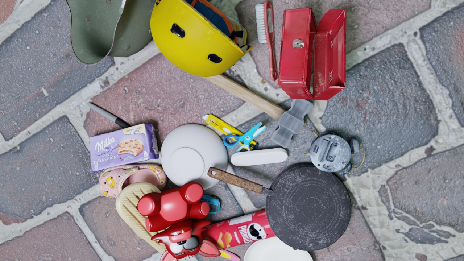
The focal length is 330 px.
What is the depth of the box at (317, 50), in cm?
66.0
